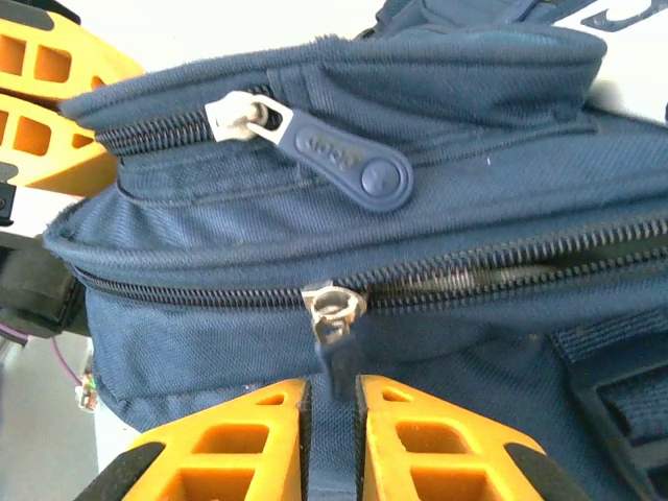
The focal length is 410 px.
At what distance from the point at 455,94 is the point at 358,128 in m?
0.02

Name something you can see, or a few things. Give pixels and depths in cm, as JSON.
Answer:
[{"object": "zip slider", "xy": [334, 307], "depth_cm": 9.2}]

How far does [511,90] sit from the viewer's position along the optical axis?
0.323ft

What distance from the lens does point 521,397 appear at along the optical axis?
110mm

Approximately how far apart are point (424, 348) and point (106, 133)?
10.0 cm

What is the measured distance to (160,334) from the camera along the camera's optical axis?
0.11 m

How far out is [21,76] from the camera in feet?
0.41

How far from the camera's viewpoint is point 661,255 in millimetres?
91

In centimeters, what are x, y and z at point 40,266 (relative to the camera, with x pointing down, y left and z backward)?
(1.8, 27.7, -38.7)

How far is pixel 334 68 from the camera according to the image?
9.2 cm

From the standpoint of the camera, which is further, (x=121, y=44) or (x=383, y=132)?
(x=121, y=44)

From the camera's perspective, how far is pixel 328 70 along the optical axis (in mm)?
92

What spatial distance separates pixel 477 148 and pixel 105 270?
10.2 cm

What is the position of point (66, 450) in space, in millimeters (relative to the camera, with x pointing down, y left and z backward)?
(228, 299, -458)

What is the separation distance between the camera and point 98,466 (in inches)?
15.98

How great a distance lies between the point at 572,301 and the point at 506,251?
0.02 meters

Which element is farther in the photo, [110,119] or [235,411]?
[110,119]

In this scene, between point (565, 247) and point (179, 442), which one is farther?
point (565, 247)
